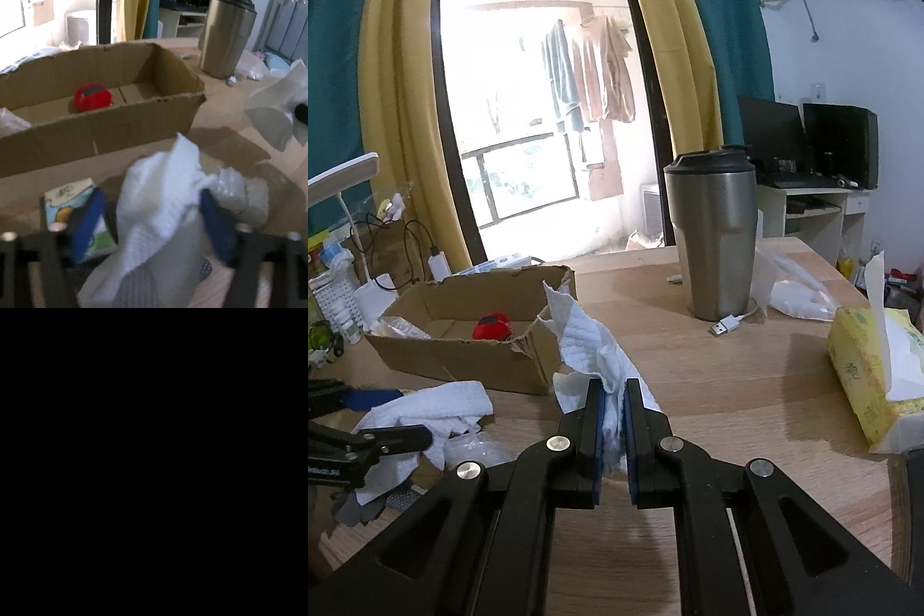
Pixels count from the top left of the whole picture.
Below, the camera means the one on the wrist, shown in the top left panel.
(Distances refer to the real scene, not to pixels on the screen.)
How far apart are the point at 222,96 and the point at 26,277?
12.53 inches

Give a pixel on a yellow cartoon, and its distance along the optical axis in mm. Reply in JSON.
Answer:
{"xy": [68, 201], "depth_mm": 123}

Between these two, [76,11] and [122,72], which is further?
[76,11]

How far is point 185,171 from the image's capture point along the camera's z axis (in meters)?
0.117

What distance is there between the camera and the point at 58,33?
173.8 cm

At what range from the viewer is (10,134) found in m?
0.103

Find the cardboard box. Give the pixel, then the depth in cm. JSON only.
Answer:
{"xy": [80, 136], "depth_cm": 14.2}

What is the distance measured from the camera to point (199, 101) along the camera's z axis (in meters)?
0.163

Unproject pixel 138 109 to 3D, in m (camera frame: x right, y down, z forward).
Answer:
(-0.012, -0.035, 0.140)

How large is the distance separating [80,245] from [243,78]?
1.296 feet

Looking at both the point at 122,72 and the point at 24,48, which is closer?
the point at 122,72

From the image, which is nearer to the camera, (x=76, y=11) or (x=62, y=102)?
(x=62, y=102)

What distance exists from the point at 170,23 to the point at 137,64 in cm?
101.5

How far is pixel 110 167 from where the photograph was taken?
0.580ft

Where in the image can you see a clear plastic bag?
(236, 192)

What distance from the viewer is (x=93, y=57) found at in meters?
0.200

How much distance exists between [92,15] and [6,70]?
2019mm

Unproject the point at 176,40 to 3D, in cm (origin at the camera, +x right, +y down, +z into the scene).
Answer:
(6.4, -30.8, 42.1)

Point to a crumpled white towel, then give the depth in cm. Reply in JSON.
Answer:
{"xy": [160, 221], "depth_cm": 9.1}

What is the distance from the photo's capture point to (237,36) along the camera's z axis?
0.231 m

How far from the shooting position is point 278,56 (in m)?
1.357
